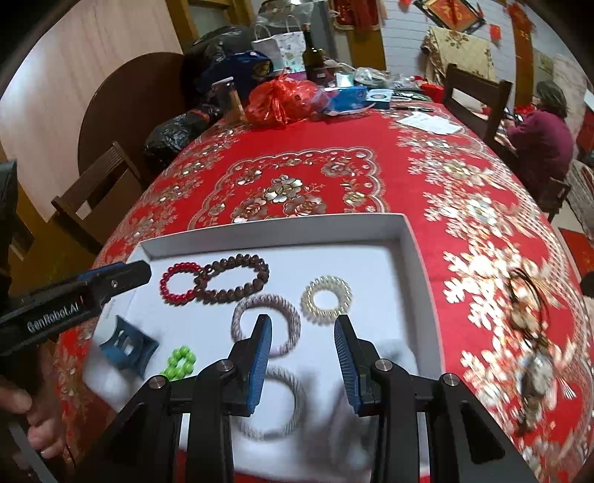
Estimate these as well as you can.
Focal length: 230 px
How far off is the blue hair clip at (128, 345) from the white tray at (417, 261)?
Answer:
28.8 cm
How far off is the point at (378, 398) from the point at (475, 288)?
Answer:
17.4 cm
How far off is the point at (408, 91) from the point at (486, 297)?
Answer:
87.3 cm
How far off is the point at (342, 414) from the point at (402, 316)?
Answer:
9.0 cm
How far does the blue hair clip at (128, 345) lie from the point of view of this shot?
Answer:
18.1 cm
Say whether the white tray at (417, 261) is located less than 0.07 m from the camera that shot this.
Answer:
no
